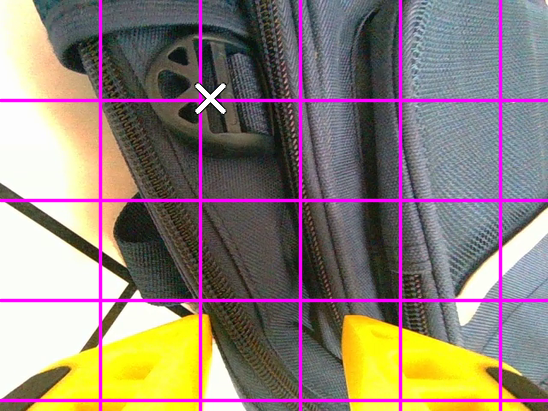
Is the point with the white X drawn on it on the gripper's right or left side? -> left
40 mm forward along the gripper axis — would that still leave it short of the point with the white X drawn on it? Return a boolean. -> False
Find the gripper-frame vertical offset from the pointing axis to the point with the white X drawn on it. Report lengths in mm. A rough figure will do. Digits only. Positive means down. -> -58
